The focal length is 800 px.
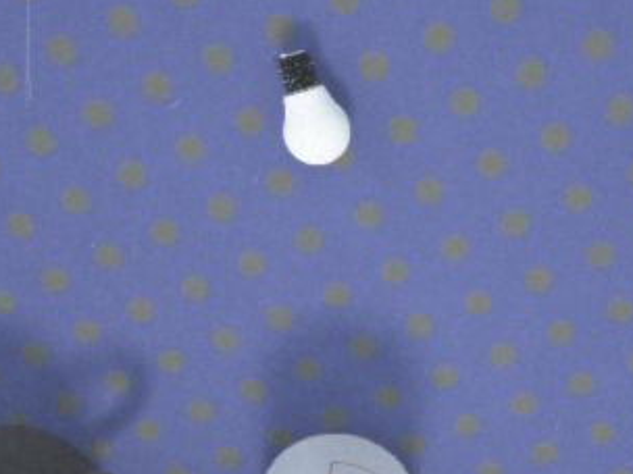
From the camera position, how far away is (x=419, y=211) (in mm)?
307

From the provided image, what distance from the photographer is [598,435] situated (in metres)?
0.330

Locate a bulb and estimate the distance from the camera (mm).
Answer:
(311, 111), 278 mm

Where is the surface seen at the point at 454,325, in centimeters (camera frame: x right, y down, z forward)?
(5.6, 3.6, 32.1)

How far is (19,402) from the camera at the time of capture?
0.355 metres

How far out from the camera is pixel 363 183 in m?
0.306

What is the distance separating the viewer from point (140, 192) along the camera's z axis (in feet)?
1.042

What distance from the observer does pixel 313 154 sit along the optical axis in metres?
0.282

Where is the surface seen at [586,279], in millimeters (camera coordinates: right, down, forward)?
(106, 17, 308)

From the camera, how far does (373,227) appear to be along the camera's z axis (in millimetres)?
311

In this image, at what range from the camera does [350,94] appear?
0.969ft
